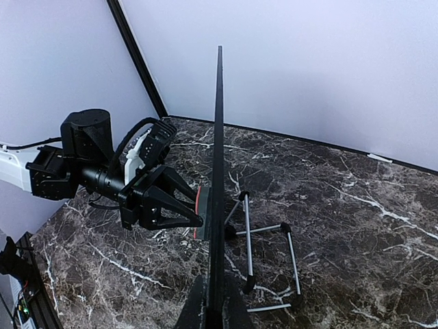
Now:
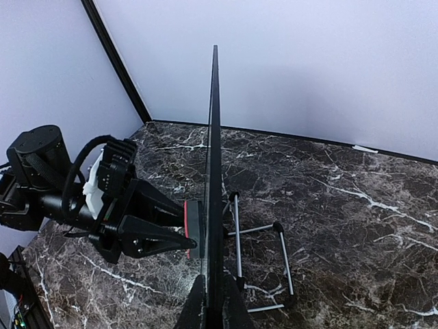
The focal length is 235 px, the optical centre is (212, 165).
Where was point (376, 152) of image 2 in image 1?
[391, 162]
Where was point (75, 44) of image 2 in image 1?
[96, 35]
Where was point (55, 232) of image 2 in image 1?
[65, 220]
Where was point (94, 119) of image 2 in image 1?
[111, 111]
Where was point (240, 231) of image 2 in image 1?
[250, 230]
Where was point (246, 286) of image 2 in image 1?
[255, 287]
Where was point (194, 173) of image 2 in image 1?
[208, 170]
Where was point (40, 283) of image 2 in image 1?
[47, 270]
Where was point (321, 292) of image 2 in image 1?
[329, 297]
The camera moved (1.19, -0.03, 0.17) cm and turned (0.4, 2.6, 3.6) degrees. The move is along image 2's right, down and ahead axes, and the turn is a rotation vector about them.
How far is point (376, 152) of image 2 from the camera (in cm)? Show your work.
Match in image 1: (391, 162)
Lens distortion: too large to triangulate
Depth by eye ≈ 44.5 cm
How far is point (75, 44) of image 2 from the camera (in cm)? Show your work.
Match in image 1: (96, 35)
Lens distortion: too large to triangulate
Depth by eye ≈ 65.9 cm
